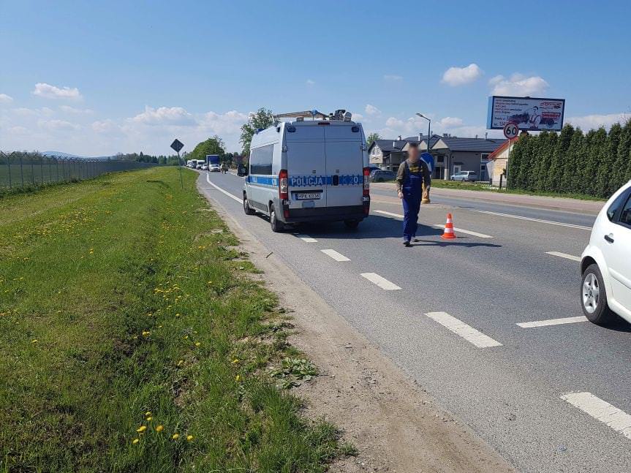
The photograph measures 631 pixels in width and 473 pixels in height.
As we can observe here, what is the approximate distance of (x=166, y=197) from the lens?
79.3 ft

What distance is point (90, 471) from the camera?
9.70 feet

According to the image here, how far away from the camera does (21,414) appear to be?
339 cm

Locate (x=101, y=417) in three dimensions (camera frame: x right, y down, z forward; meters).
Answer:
(-1.45, 1.22, 3.51)

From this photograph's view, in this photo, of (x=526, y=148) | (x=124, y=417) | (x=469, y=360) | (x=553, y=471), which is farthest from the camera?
(x=526, y=148)

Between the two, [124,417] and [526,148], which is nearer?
[124,417]

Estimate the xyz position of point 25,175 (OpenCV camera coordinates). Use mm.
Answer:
(-16237, -3403, 29016)

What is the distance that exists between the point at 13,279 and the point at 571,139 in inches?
1131

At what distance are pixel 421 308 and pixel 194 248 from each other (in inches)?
210

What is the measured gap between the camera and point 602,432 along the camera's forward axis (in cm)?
325

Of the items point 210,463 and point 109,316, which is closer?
point 210,463

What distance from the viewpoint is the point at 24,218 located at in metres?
16.0

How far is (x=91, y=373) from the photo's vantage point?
4.13m

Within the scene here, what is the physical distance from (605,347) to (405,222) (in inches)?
232

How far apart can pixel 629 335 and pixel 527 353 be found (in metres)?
1.20

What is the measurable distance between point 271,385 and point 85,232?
896cm

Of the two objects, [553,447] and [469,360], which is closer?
[553,447]

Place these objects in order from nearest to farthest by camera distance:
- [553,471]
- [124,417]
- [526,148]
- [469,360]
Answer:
[553,471], [124,417], [469,360], [526,148]

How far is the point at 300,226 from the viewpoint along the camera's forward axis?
46.0ft

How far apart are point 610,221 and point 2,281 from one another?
24.1 ft

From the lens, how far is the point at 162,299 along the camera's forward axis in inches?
253

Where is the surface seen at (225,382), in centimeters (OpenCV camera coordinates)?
(-70, 114, 402)

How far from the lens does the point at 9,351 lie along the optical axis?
442 cm
